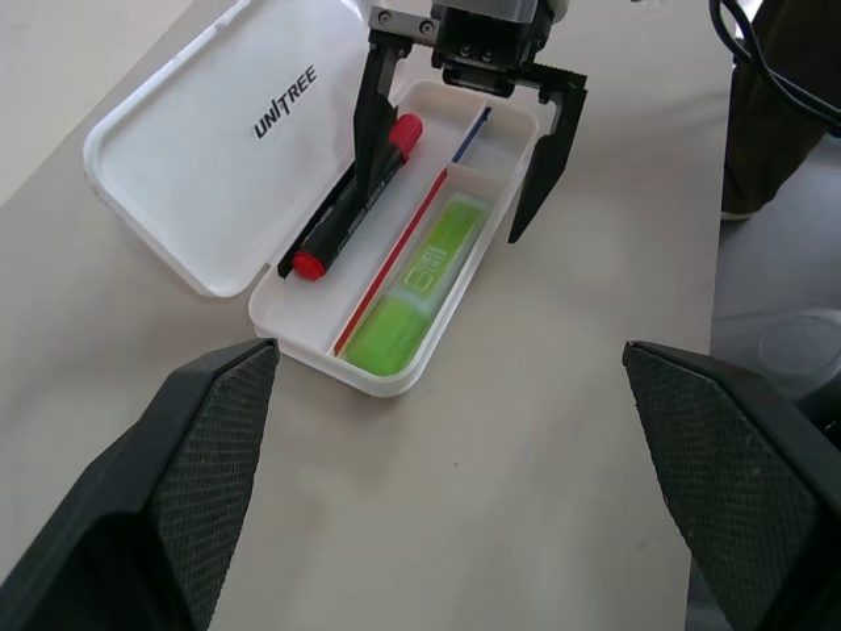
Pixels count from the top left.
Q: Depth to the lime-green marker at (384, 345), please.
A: Approx. 0.260 m
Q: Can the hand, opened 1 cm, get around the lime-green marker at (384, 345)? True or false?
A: False
